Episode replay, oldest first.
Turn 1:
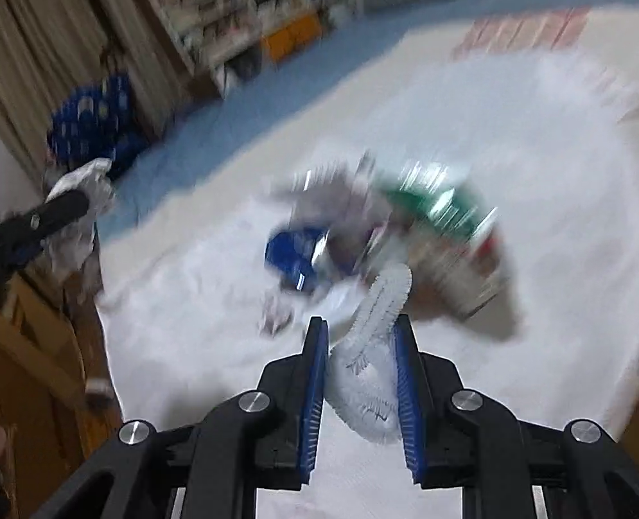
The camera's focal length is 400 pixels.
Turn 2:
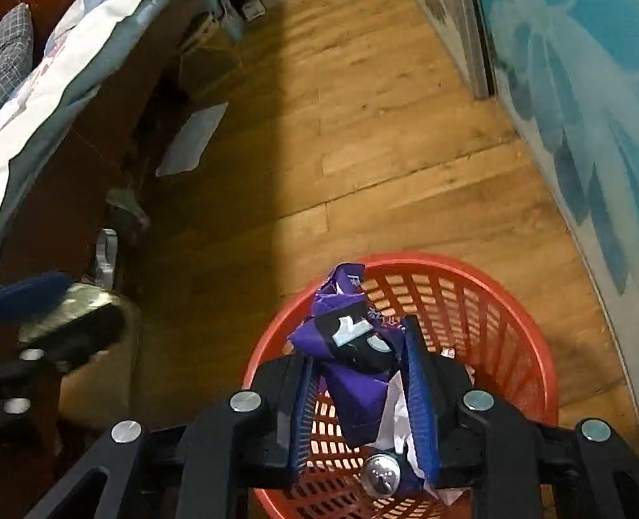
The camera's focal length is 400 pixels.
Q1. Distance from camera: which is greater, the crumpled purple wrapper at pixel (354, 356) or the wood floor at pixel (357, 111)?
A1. the wood floor

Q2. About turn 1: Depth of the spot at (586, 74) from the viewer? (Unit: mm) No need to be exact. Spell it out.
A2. four hundred millimetres

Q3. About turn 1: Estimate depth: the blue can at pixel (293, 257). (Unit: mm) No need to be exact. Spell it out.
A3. three hundred forty-nine millimetres

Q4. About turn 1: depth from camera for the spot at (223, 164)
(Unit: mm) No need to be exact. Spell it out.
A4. nine hundred one millimetres

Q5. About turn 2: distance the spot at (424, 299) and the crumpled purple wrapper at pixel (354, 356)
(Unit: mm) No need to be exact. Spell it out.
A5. two hundred eighty-three millimetres

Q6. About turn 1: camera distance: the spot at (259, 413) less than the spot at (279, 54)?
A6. yes

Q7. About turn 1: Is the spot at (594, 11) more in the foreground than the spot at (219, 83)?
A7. yes

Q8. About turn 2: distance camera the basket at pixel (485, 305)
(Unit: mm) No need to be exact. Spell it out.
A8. three hundred four millimetres

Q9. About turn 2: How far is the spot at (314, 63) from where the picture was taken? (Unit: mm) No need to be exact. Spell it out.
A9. one thousand thirteen millimetres

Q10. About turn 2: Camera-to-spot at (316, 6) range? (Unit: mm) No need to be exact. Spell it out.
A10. one thousand two hundred thirty millimetres

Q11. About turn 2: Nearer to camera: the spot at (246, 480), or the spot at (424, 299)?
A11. the spot at (246, 480)

